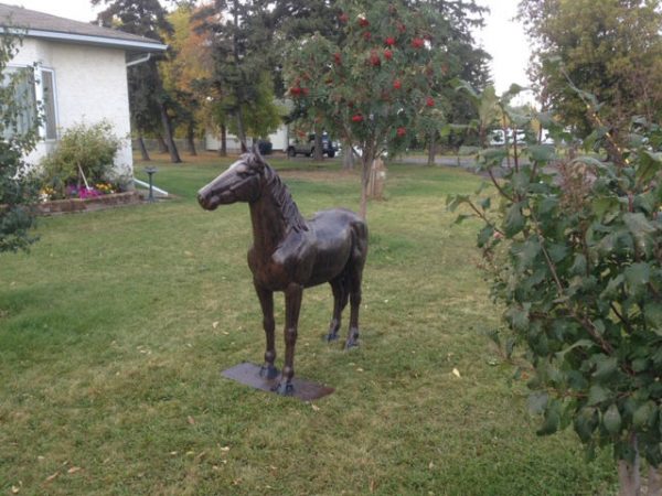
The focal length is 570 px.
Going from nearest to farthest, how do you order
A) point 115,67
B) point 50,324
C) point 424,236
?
point 50,324
point 424,236
point 115,67

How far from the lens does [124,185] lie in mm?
14602

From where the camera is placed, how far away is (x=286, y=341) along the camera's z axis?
461cm

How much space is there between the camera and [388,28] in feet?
27.5

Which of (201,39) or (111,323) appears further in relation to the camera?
(201,39)

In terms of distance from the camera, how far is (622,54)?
2012 cm

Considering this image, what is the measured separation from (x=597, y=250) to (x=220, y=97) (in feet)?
98.8

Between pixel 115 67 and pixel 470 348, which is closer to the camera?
pixel 470 348

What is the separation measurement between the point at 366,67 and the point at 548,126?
6.47 metres

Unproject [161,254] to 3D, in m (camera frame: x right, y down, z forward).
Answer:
(-2.74, 0.10, 9.20)

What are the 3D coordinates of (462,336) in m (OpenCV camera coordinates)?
(1.33, 0.90, 5.75)

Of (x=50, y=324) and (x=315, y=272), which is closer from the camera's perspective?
(x=315, y=272)

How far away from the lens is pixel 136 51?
49.1 ft

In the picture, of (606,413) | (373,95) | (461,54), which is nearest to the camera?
(606,413)

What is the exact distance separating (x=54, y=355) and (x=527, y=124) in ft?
15.5

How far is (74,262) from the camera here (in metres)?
8.60

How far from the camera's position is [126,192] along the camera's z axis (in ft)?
47.1

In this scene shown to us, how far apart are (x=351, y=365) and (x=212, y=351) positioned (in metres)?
1.34

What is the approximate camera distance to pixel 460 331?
19.4 ft

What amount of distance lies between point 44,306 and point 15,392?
219 cm

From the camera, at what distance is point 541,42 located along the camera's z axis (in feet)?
77.3

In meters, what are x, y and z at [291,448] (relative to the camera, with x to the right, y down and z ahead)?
(-0.26, 1.33, 3.78)

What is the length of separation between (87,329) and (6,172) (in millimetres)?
1873
